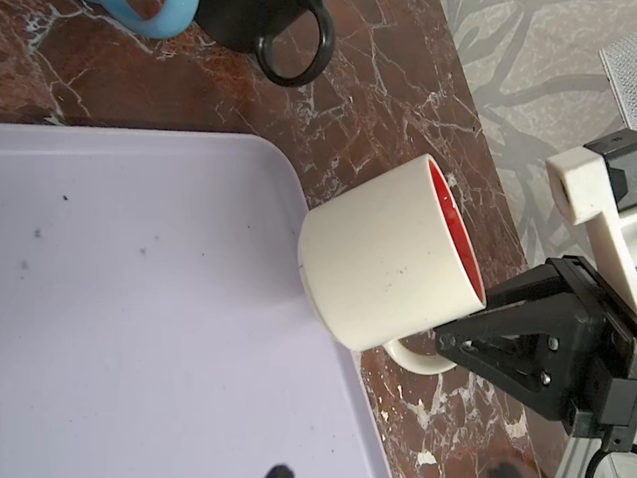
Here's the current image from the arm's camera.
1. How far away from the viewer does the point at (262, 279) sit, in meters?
0.303
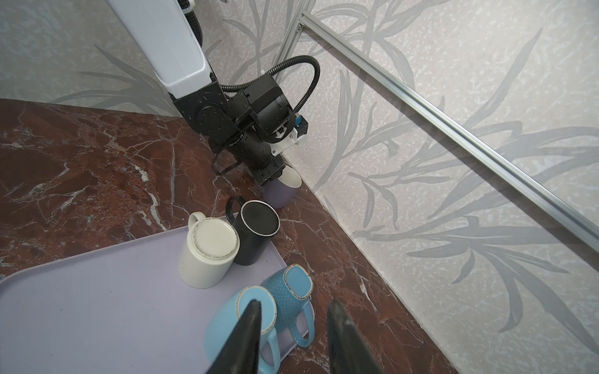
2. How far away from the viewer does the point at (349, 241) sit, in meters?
0.656
